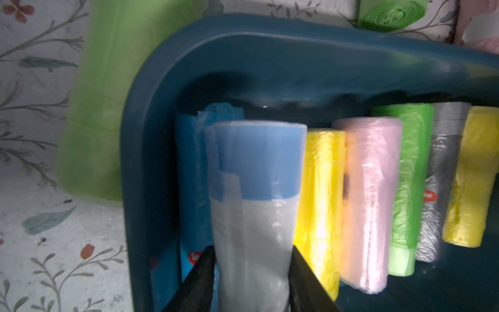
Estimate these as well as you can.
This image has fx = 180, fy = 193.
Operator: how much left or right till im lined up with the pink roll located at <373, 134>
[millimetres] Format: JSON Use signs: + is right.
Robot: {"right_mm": 89}
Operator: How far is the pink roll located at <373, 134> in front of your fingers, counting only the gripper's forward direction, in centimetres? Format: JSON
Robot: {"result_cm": 5.6}
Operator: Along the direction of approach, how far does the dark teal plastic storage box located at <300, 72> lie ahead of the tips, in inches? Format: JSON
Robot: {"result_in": 2.3}
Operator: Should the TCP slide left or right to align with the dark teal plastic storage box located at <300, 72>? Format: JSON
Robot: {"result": "right"}
